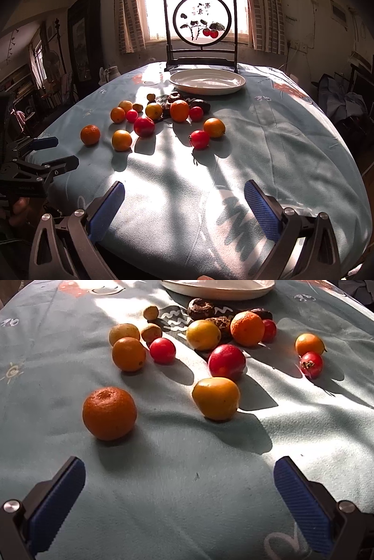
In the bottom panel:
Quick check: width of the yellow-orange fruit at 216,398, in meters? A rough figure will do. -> Approx. 0.04 m
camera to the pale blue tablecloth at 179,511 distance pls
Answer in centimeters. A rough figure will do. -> Approx. 14 cm
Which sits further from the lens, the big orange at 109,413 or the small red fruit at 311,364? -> The small red fruit
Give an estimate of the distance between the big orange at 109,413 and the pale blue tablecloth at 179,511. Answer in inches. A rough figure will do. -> Approx. 4 in
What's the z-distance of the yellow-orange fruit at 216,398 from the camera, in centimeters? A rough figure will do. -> Approx. 19 cm
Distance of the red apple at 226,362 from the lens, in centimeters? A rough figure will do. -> Approx. 22 cm
